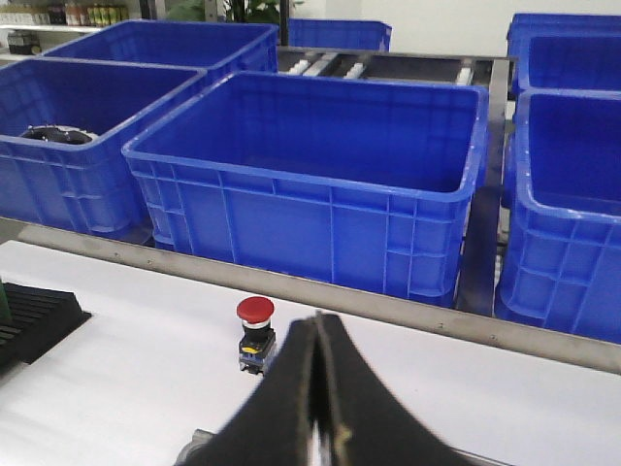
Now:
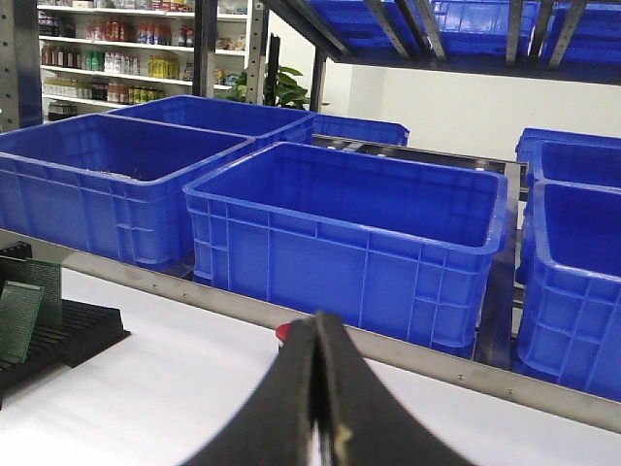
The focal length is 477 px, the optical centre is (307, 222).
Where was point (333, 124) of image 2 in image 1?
[307, 29]
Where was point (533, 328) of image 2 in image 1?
[516, 273]
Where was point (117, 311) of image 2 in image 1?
[71, 294]
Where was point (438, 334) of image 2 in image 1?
[415, 284]
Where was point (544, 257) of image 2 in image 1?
[525, 198]
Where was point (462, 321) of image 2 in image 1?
[439, 270]
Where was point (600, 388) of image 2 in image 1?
[588, 329]
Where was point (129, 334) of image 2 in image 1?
[90, 316]
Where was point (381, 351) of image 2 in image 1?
[357, 305]
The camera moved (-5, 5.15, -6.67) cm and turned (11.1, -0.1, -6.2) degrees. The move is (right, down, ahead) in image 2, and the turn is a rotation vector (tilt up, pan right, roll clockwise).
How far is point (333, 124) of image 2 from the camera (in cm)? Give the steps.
In image 1: (307, 29)
Lens distortion: small
With the camera's turn undone = (307, 29) rotated by (-11.1, 0.1, 6.2) degrees = (323, 131)
Shift in x = 323 - 333 = -10 px
Pixels from centre = 323 - 307 = 16 px
Depth = (focal length · move right - pixels from centre · move ahead) / shift = (477 · (-5) - 16 · (-6.67)) / (-10) = (-2385 - (-106.72)) / (-10) = -2278.28 / (-10) = 227.8 cm
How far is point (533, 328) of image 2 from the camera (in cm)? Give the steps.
In image 1: (516, 273)
Lens distortion: small
With the camera's turn undone = (516, 273) rotated by (-11.1, 0.1, 6.2) degrees = (514, 393)
Shift in y = 393 - 328 = 65 px
Pixels from centre = 393 - 222 = 171 px
Depth = (focal length · move down - pixels from centre · move ahead) / shift = (477 · 5.15 - 171 · (-6.67)) / 65 = (2456.55 - (-1140.57)) / 65 = 3597.12 / 65 = 55.3 cm
